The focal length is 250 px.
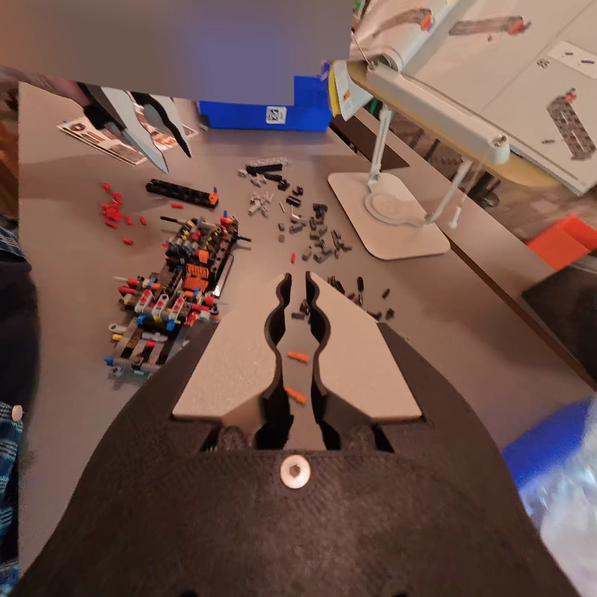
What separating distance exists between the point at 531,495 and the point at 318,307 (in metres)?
0.190

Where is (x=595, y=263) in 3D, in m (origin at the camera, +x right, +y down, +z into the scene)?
(0.381, -0.044, 0.321)

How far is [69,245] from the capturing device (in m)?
0.302

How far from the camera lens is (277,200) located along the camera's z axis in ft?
1.394

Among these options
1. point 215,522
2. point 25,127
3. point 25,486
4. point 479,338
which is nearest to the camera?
point 215,522

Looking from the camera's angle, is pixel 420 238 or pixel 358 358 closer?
pixel 358 358

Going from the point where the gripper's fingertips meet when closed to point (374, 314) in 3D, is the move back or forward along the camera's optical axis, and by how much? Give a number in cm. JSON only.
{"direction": "forward", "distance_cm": 18.0}

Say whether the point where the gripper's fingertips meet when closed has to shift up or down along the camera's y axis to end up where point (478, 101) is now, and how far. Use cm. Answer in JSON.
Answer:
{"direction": "up", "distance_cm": 20.4}

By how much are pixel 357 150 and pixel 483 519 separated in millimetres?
666

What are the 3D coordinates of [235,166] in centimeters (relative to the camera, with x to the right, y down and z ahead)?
(-11.5, -24.0, 45.5)

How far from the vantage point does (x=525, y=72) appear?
0.861ft

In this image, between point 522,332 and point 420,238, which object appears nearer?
point 522,332

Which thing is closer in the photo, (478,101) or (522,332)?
(478,101)

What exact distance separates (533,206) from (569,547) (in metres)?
3.017

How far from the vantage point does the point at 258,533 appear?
42 millimetres

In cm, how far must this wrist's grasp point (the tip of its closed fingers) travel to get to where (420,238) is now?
36.2

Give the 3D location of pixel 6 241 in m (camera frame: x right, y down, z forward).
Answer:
(-0.309, -0.061, 0.265)

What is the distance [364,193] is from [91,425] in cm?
50.6

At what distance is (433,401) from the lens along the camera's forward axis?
67mm

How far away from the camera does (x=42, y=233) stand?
30.5cm

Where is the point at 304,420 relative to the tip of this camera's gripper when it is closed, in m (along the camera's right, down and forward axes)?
(0.005, 0.135, 0.094)

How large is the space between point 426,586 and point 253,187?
0.467 meters

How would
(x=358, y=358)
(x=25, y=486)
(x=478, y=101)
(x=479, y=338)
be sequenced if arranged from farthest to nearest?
(x=479, y=338), (x=478, y=101), (x=25, y=486), (x=358, y=358)

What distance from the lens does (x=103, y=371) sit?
0.237m

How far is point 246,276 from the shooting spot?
32.7 cm

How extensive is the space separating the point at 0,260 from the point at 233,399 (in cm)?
34.2

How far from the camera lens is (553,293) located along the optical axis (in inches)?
14.39
